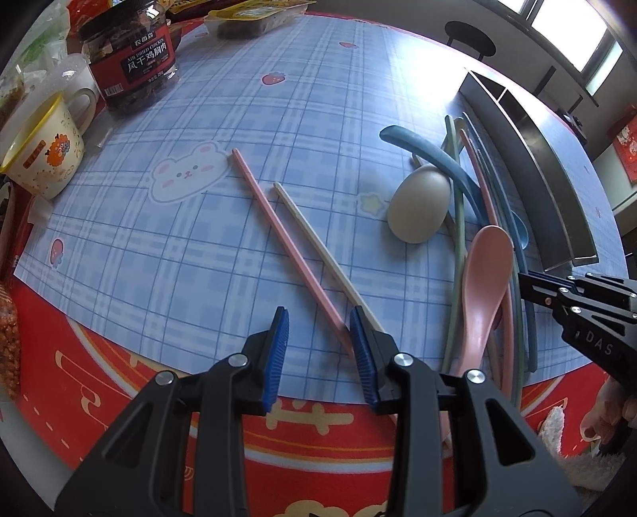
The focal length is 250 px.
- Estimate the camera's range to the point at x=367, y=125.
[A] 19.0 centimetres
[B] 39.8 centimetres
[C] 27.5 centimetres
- A
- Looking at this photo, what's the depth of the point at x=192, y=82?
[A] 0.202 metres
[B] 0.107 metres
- A
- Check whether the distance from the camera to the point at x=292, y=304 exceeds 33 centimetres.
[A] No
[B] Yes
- A
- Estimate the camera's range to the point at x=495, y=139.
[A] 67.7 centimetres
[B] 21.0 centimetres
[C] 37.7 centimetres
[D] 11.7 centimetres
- B
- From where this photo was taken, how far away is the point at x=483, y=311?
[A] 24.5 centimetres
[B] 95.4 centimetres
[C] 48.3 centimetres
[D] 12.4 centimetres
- D
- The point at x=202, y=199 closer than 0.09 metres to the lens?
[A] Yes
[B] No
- B
